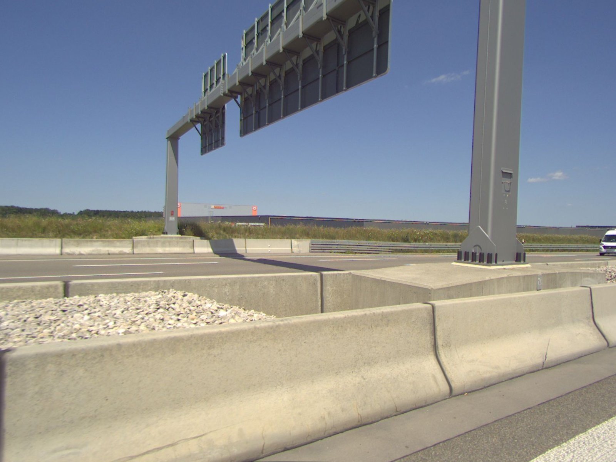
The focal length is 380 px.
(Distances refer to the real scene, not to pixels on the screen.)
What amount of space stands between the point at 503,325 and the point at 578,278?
3298 mm

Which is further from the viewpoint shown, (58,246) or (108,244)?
(108,244)

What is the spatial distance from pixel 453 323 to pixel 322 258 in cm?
1547

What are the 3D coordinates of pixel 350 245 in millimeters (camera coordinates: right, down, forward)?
(3186, 1119, 29438)

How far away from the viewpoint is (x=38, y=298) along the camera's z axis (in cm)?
371

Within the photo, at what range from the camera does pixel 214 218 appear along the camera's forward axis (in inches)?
1099

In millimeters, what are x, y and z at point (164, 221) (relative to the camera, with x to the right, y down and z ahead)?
(-9337, -594, 24214)

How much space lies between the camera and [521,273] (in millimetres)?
5779

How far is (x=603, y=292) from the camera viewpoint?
620cm

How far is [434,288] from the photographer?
4.65m

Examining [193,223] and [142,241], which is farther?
[193,223]

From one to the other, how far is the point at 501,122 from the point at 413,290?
3.38 metres

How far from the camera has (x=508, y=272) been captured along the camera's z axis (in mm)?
5591

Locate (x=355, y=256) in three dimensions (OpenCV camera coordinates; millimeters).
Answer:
(2649, 1419, 21743)

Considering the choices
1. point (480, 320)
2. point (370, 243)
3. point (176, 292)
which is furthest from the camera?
point (370, 243)

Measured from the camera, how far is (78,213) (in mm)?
23224

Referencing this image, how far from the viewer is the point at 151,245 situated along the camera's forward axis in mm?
21674

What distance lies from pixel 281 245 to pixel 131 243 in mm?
9767

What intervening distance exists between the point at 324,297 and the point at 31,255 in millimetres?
17789

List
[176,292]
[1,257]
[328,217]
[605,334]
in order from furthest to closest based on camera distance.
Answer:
[328,217] > [1,257] > [605,334] > [176,292]

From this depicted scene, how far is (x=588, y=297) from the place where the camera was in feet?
19.3

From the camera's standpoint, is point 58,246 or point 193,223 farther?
point 193,223

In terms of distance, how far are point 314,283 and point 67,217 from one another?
22338mm
